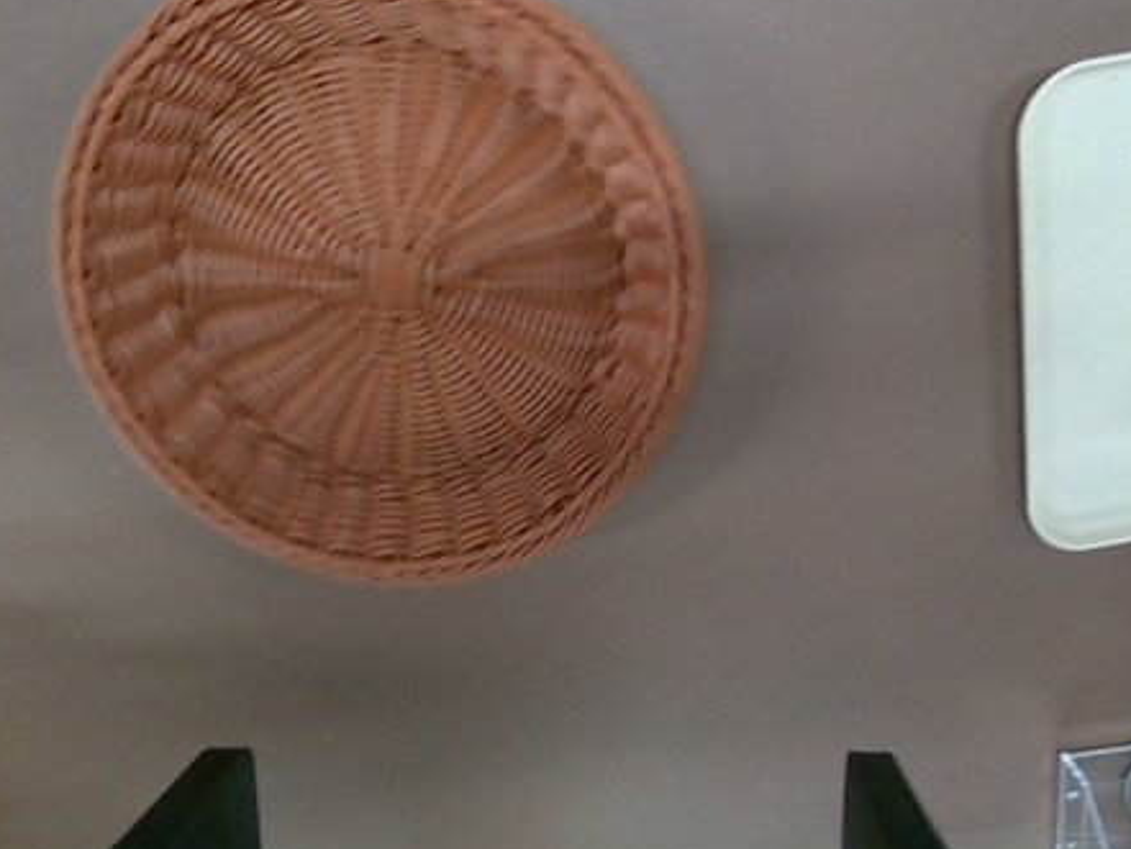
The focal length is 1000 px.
Q: From what you can see, is the round reddish-brown wicker basket at <383, 260> too wide to fit between fingers opened to 20 centimetres? Write 1 for yes and 0 for no.
A: 1
Q: left or right: which way should the round reddish-brown wicker basket at <383, 260> move to be centred horizontally in the shot?
A: Right.
